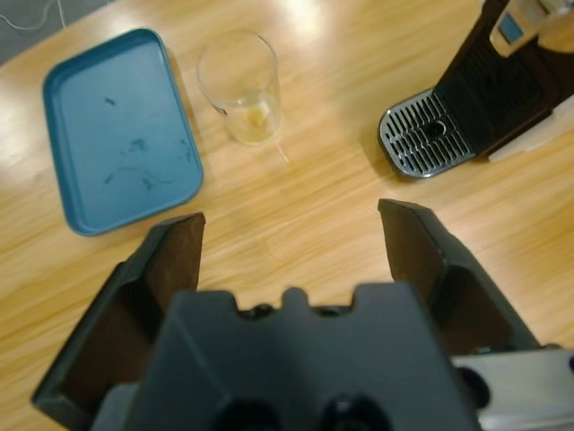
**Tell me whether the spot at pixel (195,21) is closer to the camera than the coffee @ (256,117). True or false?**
false

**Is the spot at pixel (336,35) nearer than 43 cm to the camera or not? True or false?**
true

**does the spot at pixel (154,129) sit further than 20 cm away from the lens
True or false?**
true

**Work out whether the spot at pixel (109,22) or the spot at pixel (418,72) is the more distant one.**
the spot at pixel (109,22)

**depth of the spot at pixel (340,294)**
27.6 cm

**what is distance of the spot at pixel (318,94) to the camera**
30.5 cm

